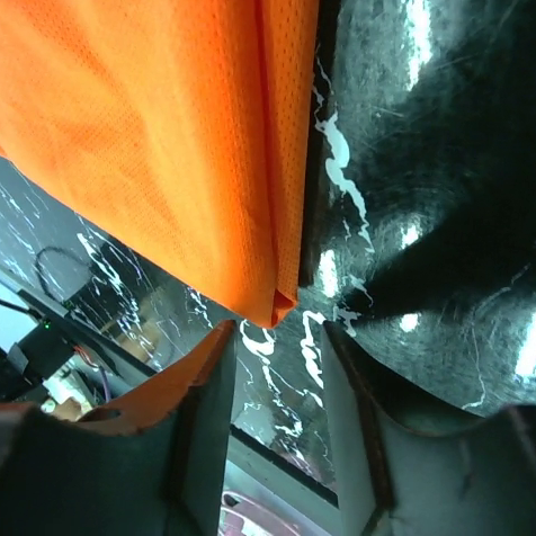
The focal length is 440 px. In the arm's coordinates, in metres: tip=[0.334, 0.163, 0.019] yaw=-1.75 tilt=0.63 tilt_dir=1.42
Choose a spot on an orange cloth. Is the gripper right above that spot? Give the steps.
Orange cloth: at (154, 110)
Going straight down, the gripper lands at: (277, 328)
Error right in the picture ≈ -0.034 m
Error up in the picture ≈ 0.069 m
Picture right, in the arm's axes = (cos(yaw), sin(yaw)) = (cos(-1.75), sin(-1.75)) = (-0.178, -0.984)
Picture up, in the arm's axes = (-sin(yaw), cos(yaw)) = (0.984, -0.178)
Move = error right × picture right + error up × picture up = -0.034 × (-0.178, -0.984) + 0.069 × (0.984, -0.178) = (0.074, 0.021) m
Goal = tip + move = (0.334, 0.163) + (0.074, 0.021) = (0.408, 0.184) m
Length of the move = √(0.074² + 0.021²) = 0.077 m
Lined up (within 0.02 m)? 0.077 ≥ 0.02, so no
